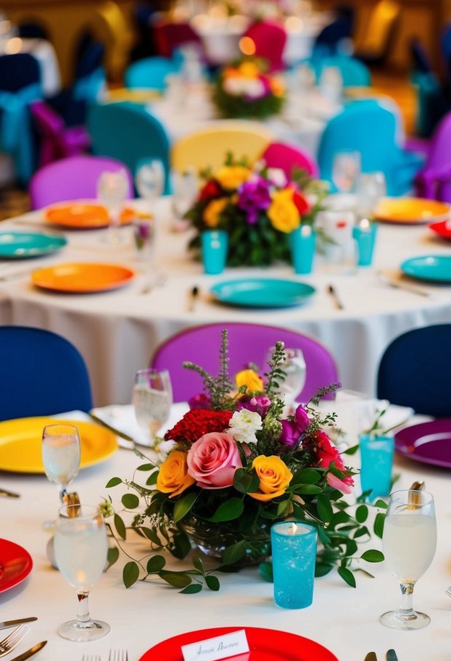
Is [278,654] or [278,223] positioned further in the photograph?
[278,223]

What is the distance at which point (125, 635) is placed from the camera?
5.40 ft

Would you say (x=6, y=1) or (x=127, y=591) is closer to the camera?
(x=127, y=591)

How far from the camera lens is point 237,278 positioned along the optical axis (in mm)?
3624

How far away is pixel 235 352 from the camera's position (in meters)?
2.99

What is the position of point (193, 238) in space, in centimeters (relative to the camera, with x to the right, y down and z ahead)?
(-11, -31, 386)

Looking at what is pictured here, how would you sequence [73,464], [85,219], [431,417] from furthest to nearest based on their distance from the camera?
1. [85,219]
2. [431,417]
3. [73,464]

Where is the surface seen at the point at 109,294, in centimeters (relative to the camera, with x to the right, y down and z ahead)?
(-36, -11, 355)

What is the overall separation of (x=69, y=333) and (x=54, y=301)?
0.34ft

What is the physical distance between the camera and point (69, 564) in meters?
1.53

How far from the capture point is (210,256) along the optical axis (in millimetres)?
3659

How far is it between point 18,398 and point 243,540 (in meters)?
1.28

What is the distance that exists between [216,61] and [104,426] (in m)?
9.23

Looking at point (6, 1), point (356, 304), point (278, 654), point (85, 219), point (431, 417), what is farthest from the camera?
point (6, 1)

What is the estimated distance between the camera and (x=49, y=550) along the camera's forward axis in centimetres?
188

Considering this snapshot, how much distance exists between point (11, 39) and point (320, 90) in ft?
13.8

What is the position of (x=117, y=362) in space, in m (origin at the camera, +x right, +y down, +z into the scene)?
(-0.32, 0.09, 3.43)

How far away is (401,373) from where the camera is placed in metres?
2.82

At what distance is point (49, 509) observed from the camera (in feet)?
6.90

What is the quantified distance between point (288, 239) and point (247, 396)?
6.48 ft

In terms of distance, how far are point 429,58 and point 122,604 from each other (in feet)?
40.3

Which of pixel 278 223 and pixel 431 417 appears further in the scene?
pixel 278 223

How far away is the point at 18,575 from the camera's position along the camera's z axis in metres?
1.79
